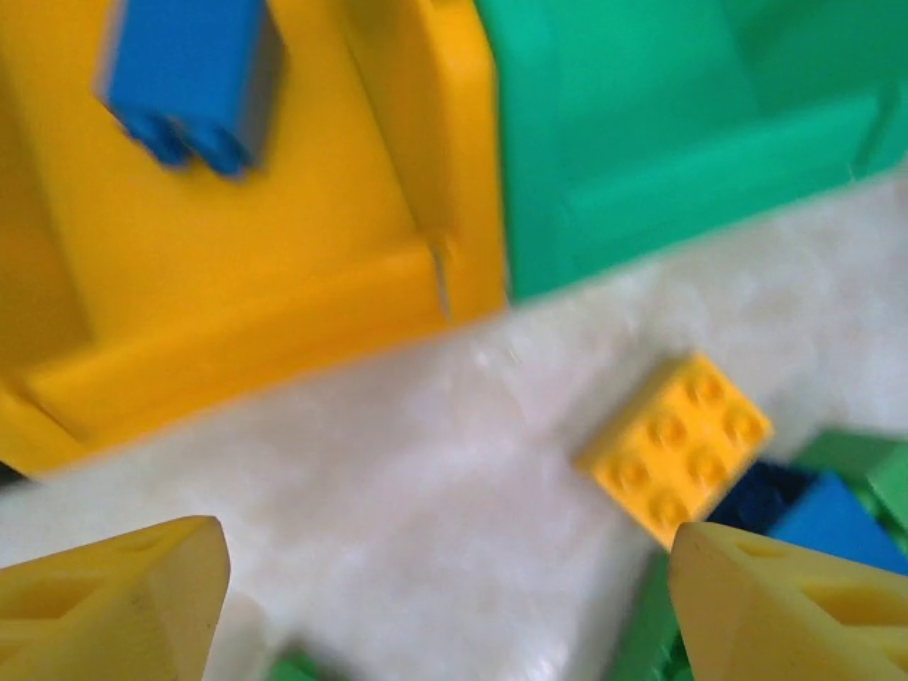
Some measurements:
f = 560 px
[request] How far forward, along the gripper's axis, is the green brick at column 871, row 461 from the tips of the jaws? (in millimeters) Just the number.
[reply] 56
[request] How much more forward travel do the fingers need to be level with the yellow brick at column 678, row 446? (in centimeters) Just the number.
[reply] 5.8
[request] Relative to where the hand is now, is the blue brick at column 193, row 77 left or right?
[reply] left
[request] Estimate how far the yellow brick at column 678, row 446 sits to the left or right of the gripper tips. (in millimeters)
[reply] right: 64
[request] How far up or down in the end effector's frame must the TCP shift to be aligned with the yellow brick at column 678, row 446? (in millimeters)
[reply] down: 21
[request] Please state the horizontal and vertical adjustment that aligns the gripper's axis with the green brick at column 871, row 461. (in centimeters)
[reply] right: 11.8; down: 2.5
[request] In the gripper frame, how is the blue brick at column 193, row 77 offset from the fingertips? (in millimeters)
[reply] left: 62; up: 71; forward: 79
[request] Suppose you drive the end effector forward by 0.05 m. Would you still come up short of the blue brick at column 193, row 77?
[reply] yes
